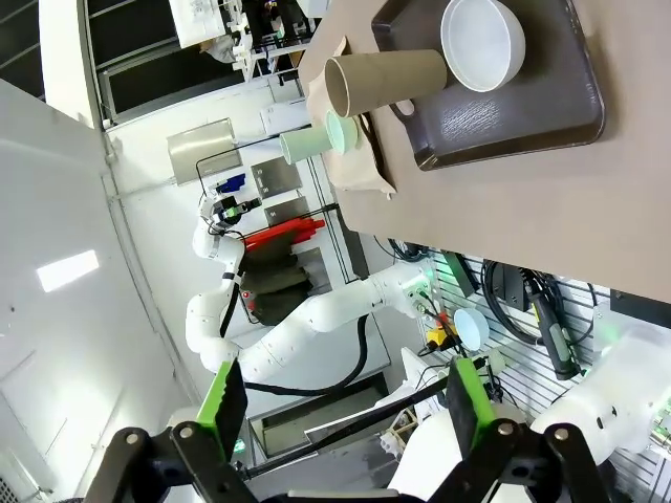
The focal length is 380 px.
Input: Do you think the point at (242,322) or the point at (47,417) is closer to the camera?
Output: The point at (47,417).
Input: For this image, determine the depth of the point at (409,331). Use m. Roughly is fine.
Output: 3.8 metres.
Input: Q: distance between the point at (47,417) and the point at (541,354) (m)? Roughly is fine.
Output: 2.7 metres.
Input: I want to know how far the point at (96,163) is from the camera. Use m. Roughly is fine.
Output: 3.3 metres.
